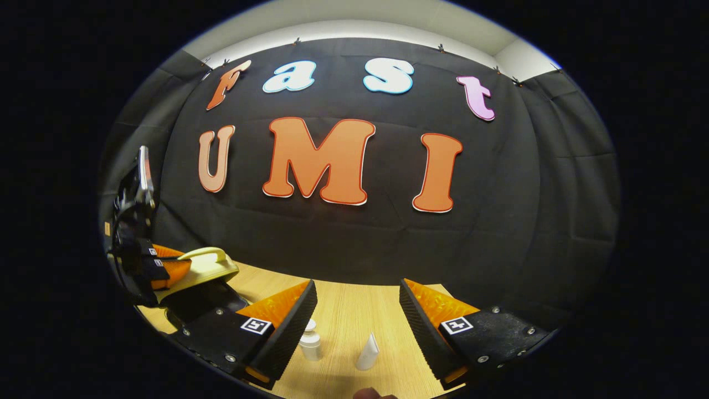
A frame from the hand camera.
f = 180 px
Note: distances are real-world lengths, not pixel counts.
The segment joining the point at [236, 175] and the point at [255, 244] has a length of three hundred nineteen millimetres.
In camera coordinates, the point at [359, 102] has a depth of five hundred twenty-four millimetres.
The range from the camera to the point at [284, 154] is five hundred fifty millimetres.
